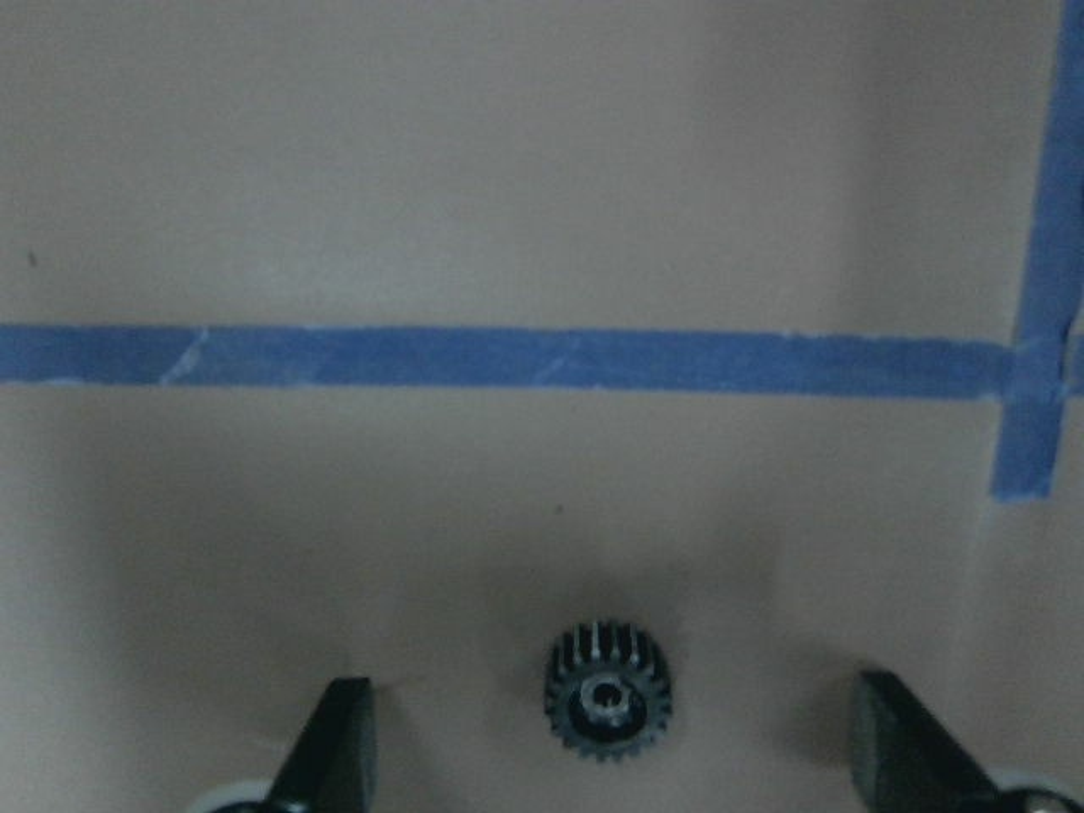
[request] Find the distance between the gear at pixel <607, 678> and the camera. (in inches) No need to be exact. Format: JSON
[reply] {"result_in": 5}
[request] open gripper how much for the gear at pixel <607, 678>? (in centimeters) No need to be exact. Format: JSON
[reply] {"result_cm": 2}
